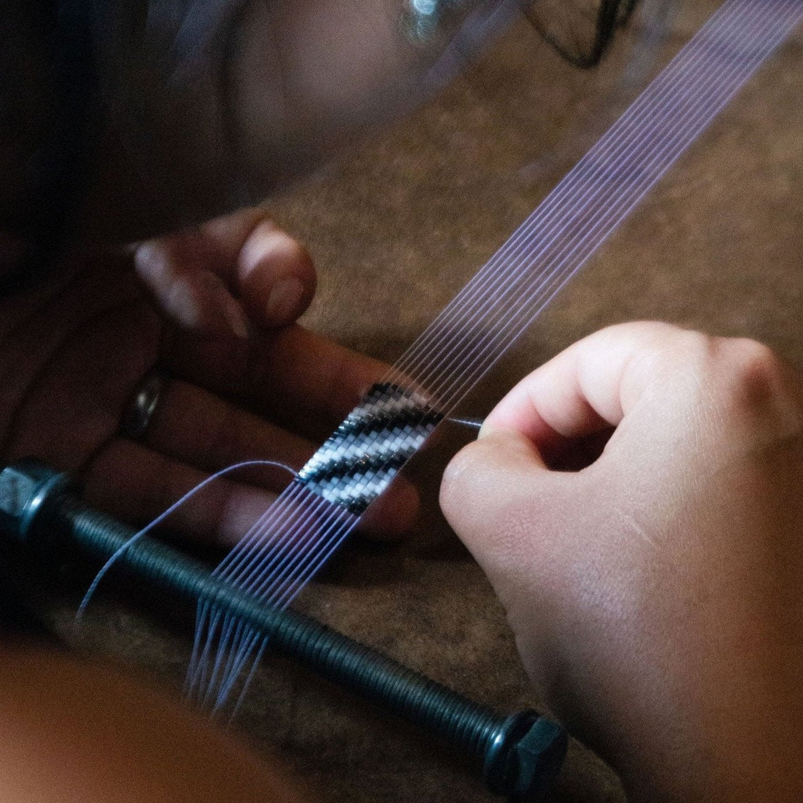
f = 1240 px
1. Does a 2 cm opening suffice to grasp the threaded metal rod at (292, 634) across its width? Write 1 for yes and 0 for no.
1
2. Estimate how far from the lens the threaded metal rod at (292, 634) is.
26.5 cm.
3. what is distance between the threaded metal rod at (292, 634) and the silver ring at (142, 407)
8.3 cm.
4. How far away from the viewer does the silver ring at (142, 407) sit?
31.7 cm.
